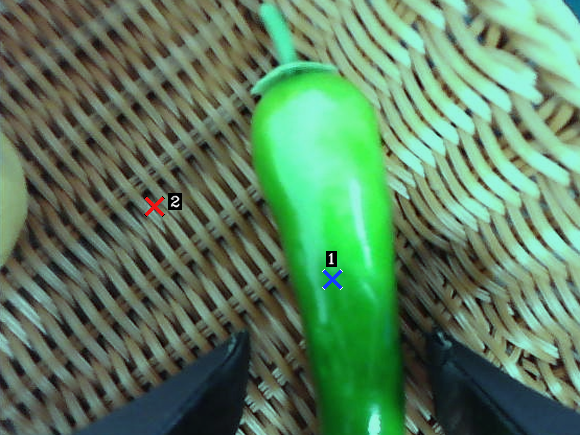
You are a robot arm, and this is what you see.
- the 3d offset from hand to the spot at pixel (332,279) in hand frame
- left 0.003 meters / up 0.023 meters / forward 0.001 meters
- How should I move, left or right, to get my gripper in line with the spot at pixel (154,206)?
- left
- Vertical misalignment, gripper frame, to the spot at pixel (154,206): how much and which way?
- up 0.033 meters
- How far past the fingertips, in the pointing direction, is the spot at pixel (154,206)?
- roughly 0.032 meters
